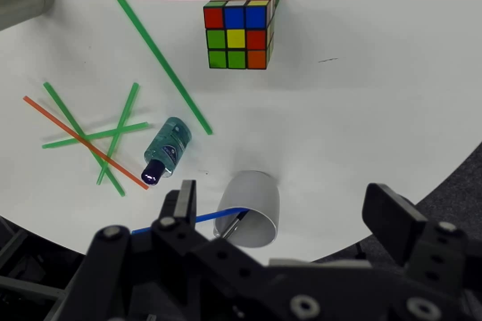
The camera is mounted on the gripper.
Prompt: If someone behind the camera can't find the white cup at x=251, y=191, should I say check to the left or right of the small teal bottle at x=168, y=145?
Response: right

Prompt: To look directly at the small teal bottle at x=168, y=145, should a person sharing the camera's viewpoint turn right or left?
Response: left

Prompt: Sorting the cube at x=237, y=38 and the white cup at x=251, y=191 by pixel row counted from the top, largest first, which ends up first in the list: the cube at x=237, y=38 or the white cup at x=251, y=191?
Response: the white cup

